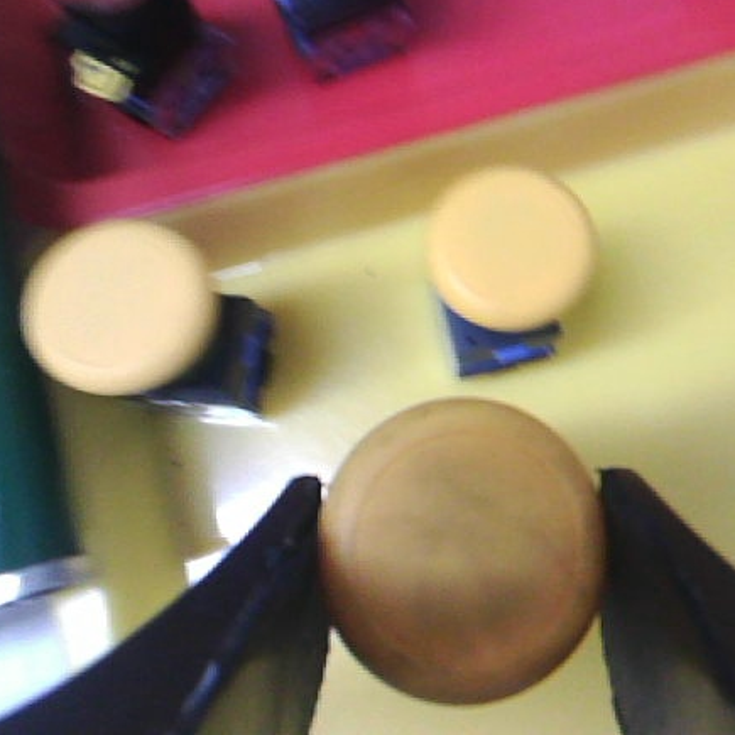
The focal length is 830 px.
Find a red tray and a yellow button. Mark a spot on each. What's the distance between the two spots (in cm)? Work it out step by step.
Red tray: pixel (538, 12), depth ≈ 28.8 cm
Yellow button: pixel (120, 308), depth ≈ 17.5 cm
Gap across the image ≈ 14.2 cm
Depth gap = 28.8 - 17.5 = 11.3 cm
Total distance = √(gap across the image² + depth gap²) = √(14.2² + 11.3²) = 18.1 cm
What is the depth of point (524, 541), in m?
0.101
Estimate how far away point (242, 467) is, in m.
0.243
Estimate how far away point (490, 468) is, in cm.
10.4
